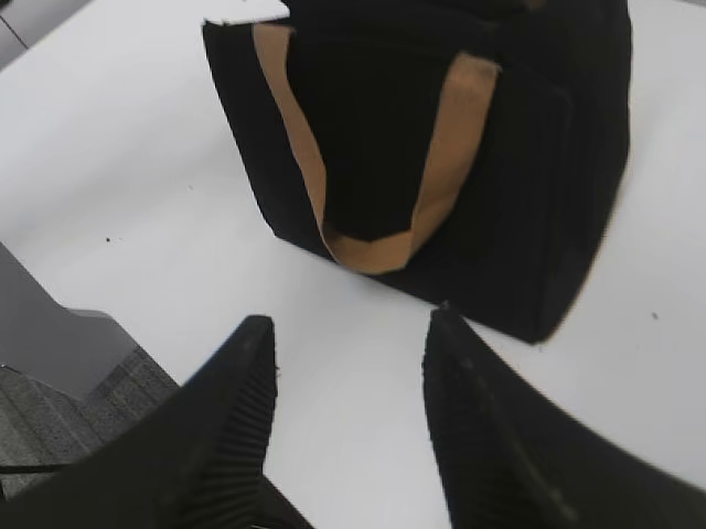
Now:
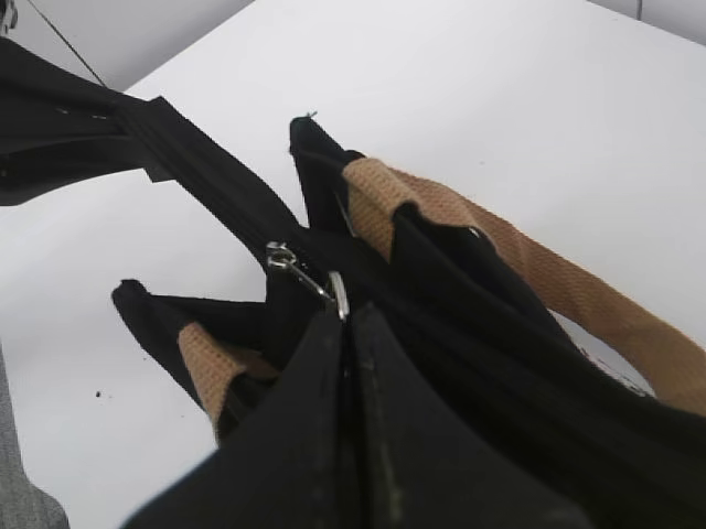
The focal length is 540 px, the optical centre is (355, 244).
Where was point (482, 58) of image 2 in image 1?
out of view
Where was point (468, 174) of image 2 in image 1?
hidden
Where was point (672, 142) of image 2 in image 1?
hidden
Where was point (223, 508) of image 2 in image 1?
on the gripper
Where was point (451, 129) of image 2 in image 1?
hidden
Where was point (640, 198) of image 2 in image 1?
hidden
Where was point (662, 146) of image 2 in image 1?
hidden
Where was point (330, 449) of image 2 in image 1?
on the gripper
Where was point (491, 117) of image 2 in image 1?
hidden
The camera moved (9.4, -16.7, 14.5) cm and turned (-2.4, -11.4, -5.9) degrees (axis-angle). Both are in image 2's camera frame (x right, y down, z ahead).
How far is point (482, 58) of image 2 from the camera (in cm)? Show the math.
In image 1: out of view, so can't triangulate
Depth by eye ≈ 47.6 cm
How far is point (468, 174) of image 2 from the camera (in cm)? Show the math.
In image 1: hidden, so can't triangulate
Depth by eye ≈ 41.0 cm
